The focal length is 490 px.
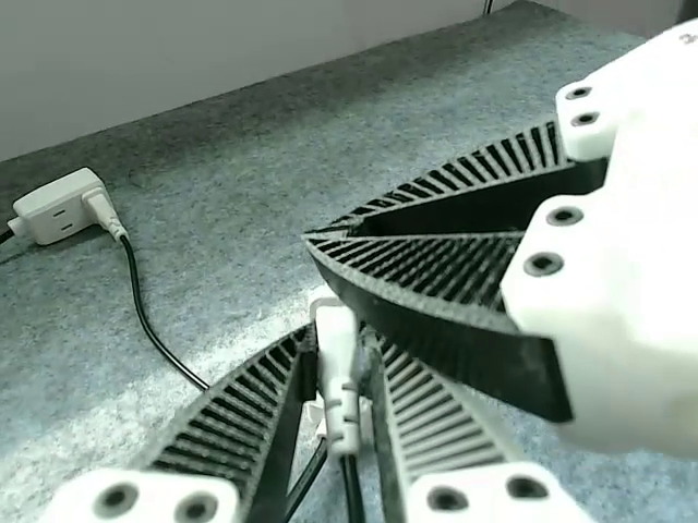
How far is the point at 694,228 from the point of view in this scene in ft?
0.24

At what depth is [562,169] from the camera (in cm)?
10.6

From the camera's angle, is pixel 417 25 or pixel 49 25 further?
pixel 417 25

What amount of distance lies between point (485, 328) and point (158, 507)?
0.06 meters

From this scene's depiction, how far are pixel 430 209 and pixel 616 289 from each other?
2.28 inches

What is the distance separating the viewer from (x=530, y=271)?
0.09 meters

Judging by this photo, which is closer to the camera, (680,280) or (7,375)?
(680,280)

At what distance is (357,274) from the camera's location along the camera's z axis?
114mm

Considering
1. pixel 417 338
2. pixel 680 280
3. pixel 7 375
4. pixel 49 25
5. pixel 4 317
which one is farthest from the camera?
pixel 49 25

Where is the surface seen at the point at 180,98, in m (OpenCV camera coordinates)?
(-0.154, -0.149, 0.451)

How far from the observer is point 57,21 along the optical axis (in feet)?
1.19

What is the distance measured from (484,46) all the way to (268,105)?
28.9 cm

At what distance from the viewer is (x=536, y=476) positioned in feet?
0.25

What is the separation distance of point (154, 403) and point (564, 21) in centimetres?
70.4

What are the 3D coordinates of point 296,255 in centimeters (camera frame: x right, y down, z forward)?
(-3.3, -0.4, 30.4)

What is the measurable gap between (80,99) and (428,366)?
15.92 inches

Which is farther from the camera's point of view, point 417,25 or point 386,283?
point 417,25

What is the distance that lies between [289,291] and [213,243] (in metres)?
0.07

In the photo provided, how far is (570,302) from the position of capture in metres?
0.08

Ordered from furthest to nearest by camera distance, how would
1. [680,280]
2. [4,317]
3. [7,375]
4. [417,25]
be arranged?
1. [417,25]
2. [4,317]
3. [7,375]
4. [680,280]

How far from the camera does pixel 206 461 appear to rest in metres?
0.08

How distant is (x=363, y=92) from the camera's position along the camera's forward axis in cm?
49.7

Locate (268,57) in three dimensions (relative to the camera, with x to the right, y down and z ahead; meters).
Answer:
(-0.078, -0.200, 0.483)
